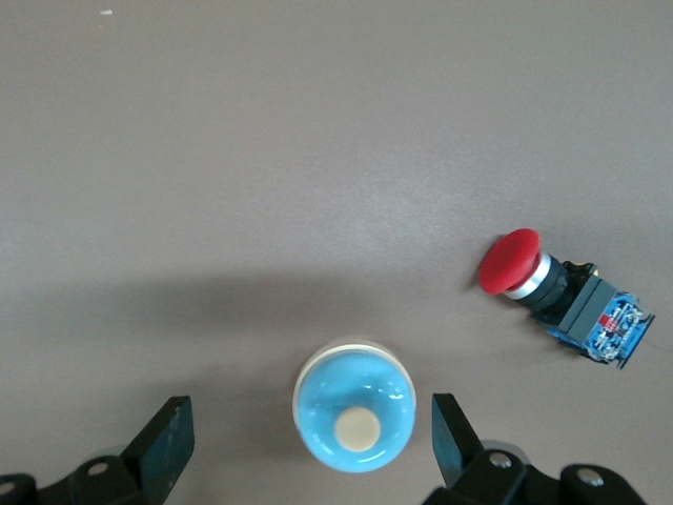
1. Distance from the end of the fingers to the bell seen at (352, 419), please. Report lengths in cm. Roughly is fine.
3 cm
2. Work out how far left or right the red button seen at (513, 263) is from the claw. Report lengths in cm. Roughly is fine.
right 9 cm
3. How far must I push the gripper forward so the fingertips line up with the red button seen at (513, 263)? Report lengths in cm. Roughly is fine.
4 cm
4. wrist view, fingers at the red button seen at (513, 263), up or down?
up
